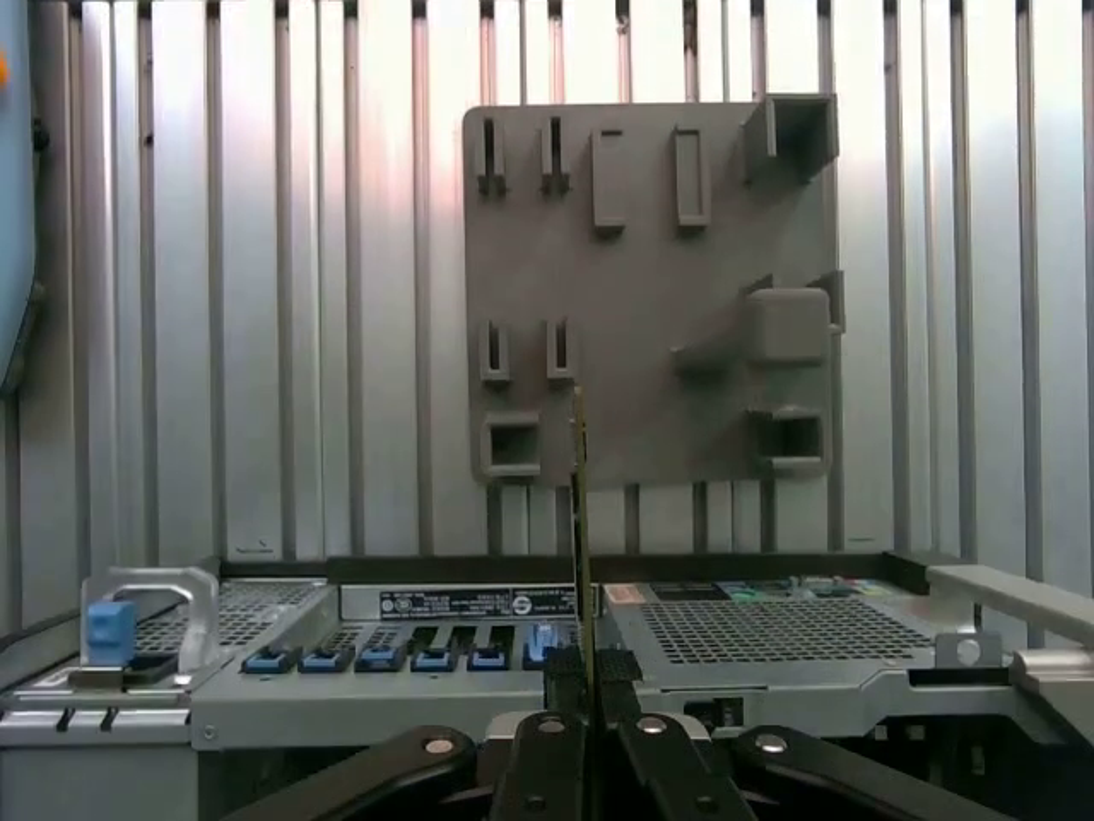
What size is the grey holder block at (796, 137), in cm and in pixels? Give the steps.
True size ≈ 4.9 cm
Opposite edges: (742, 139), (836, 137)
Size in pixels = √((836 - 742)² + (139 - 137)²) = 94 px
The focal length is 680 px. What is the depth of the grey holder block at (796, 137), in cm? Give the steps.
Distance = focal length · true size / size in pixels = 680 · 4.9 / 94 = 35.4 cm
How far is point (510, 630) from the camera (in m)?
0.352
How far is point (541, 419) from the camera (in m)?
0.384
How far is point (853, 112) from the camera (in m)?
0.396
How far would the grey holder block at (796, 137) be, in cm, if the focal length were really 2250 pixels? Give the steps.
Distance = focal length · true size / size in pixels = 2250 · 4.9 / 94 = 117.3 cm
